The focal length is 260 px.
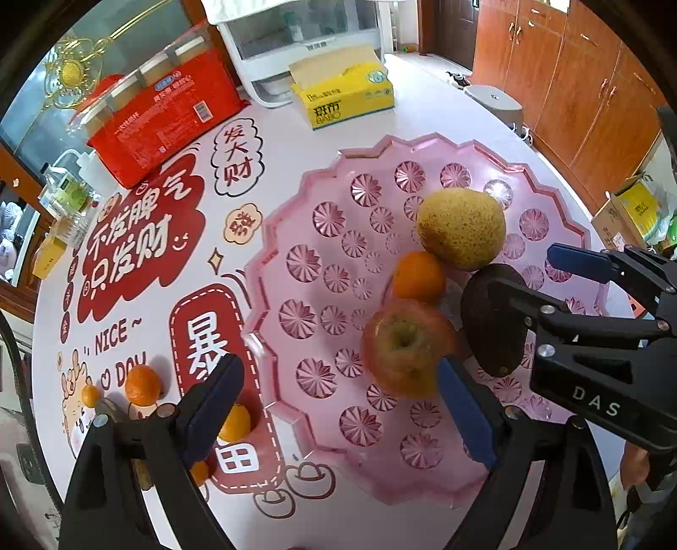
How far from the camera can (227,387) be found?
0.095m

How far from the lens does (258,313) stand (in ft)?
0.524

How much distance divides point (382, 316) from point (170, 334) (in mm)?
228

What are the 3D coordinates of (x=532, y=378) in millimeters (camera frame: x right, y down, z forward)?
(72, 34, 72)

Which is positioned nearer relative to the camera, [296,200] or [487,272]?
[487,272]

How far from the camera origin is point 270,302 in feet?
0.547

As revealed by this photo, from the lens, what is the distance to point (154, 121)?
0.298 meters

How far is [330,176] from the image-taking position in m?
0.199

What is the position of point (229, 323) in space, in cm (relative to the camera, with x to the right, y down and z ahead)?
(-10.3, 3.5, 23.5)

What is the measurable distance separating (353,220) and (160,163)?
42.5 cm

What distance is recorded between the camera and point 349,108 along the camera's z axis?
30.4 centimetres

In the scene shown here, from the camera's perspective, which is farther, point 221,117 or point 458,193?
point 221,117

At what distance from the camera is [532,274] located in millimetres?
180

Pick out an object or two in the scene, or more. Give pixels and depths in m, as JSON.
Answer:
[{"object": "red package", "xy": [165, 122], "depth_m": 0.314}, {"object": "pink scalloped tray", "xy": [271, 262], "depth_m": 0.176}, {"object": "red-green apple", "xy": [406, 346], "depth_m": 0.144}, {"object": "dark avocado", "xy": [495, 321], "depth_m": 0.149}, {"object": "yellow pear", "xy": [461, 228], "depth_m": 0.153}, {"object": "yellow tissue box", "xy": [348, 97], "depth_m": 0.287}]

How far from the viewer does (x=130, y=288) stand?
0.276 meters

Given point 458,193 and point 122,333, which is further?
point 122,333

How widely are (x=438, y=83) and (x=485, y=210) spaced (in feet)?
1.315

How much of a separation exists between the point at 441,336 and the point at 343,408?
0.244 feet
